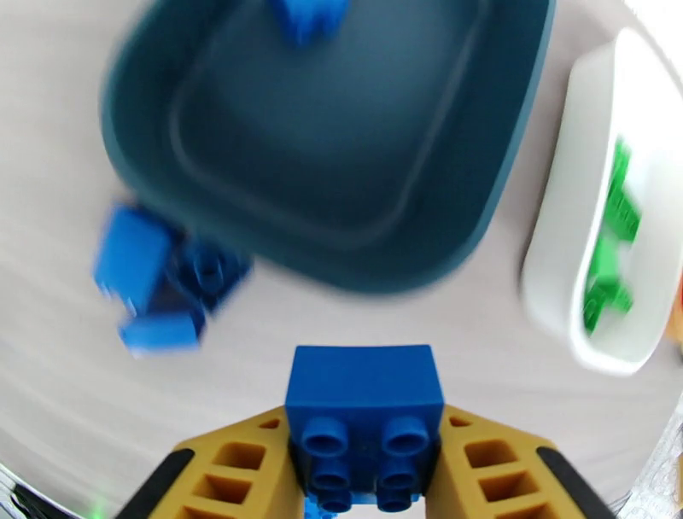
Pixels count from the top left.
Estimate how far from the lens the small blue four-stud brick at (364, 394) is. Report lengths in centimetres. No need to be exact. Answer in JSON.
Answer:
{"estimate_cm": 6}
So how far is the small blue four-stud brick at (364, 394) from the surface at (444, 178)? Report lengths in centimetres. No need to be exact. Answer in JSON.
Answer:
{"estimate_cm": 14}
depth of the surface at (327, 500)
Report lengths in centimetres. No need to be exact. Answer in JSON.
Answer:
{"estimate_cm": 7}
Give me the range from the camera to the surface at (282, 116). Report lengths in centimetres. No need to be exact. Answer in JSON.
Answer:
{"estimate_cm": 17}
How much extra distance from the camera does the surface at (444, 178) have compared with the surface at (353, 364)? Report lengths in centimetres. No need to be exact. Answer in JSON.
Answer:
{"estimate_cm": 10}
